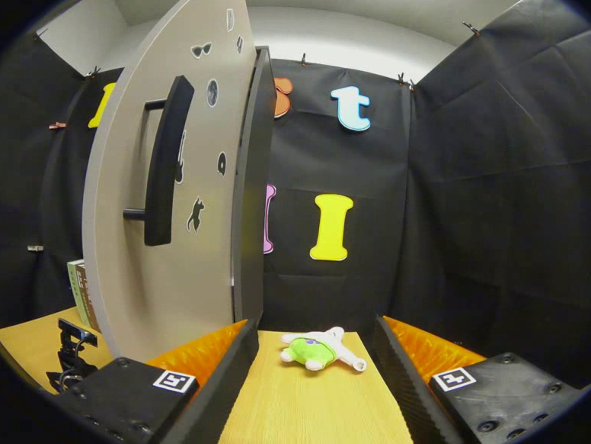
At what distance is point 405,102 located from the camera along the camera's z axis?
972 mm

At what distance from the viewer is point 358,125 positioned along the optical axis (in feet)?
3.15

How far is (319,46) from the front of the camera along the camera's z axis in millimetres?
1079

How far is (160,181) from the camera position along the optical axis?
14.7 centimetres

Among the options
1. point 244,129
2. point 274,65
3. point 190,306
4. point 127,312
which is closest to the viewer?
point 127,312

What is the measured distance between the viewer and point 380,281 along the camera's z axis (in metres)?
1.01

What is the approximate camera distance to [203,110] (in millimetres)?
262

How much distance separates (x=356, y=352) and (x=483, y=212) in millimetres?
651

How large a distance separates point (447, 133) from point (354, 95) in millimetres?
472

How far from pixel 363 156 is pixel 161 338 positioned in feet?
3.26

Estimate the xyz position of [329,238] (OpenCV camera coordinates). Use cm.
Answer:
(13.7, 7.6, 98.4)

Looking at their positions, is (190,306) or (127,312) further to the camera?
(190,306)

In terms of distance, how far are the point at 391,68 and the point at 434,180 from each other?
78.3 centimetres

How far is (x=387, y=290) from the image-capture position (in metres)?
1.01

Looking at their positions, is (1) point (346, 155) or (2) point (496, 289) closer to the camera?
(2) point (496, 289)

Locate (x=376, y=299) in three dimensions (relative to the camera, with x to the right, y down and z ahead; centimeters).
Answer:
(35.9, 40.0, 101.3)

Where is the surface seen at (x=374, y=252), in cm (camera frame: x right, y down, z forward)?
(33.4, 14.8, 99.9)

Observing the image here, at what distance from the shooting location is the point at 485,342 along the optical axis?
1.621 feet

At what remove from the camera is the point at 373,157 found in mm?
975

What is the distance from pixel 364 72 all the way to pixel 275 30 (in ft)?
2.38

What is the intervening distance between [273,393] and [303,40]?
183.0cm

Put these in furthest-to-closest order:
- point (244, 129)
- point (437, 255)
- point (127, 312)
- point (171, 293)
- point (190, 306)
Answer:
point (437, 255) → point (244, 129) → point (190, 306) → point (171, 293) → point (127, 312)

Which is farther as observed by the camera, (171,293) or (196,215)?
(196,215)
